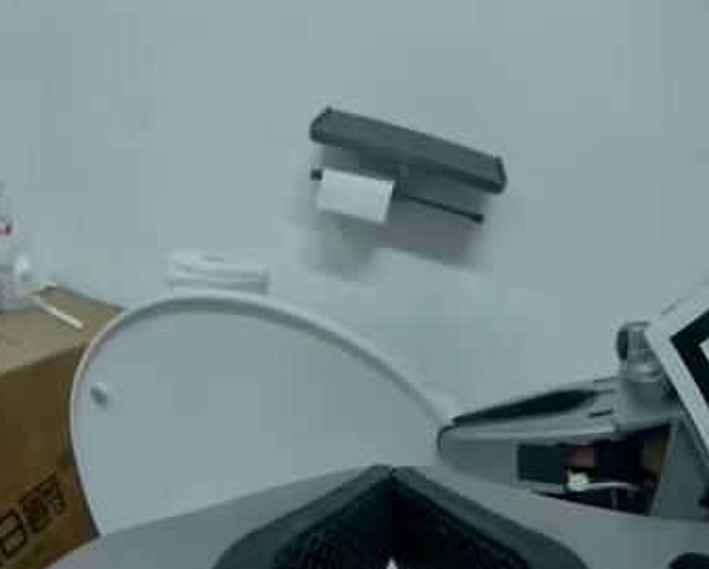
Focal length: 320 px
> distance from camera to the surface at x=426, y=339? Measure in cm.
53.5 cm from the camera.
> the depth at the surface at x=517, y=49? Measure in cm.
Close to 43.0 cm.
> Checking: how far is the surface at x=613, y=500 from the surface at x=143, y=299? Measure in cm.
~71.5 cm
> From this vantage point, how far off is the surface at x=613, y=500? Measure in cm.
That's 10.1 cm.
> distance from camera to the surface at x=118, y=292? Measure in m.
It's about 0.570 m away.
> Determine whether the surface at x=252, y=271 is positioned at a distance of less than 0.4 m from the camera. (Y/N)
Y
